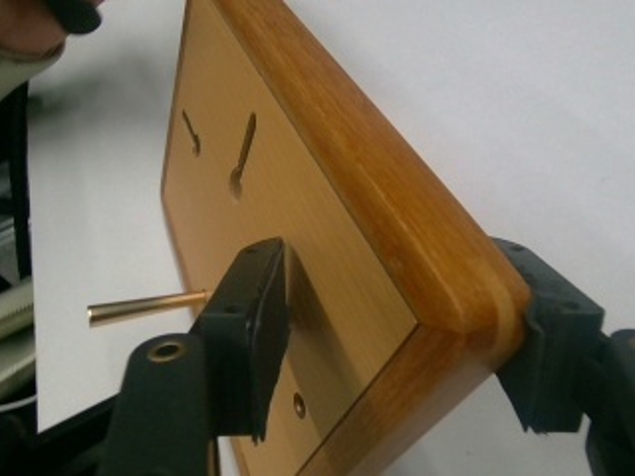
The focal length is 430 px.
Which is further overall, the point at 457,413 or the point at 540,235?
the point at 540,235

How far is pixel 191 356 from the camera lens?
63 mm

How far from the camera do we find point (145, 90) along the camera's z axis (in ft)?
1.007

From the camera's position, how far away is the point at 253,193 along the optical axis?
116 mm

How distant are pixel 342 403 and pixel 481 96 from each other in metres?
0.203

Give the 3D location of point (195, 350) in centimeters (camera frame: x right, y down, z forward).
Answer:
(-1.8, 1.6, 6.4)

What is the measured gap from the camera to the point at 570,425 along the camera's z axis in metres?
0.069

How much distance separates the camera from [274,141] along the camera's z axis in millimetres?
95

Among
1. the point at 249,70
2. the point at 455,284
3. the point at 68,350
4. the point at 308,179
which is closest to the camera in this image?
the point at 455,284

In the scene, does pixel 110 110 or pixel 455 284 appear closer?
pixel 455 284

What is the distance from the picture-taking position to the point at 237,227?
13.8 centimetres

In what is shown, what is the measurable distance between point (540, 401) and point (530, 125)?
181 millimetres

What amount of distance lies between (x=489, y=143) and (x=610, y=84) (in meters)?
0.073

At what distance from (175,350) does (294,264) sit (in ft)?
0.111

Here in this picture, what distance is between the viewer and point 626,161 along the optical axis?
188 mm

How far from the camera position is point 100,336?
208 millimetres

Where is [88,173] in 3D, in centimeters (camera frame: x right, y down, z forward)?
(-14.1, -4.0, 27.3)
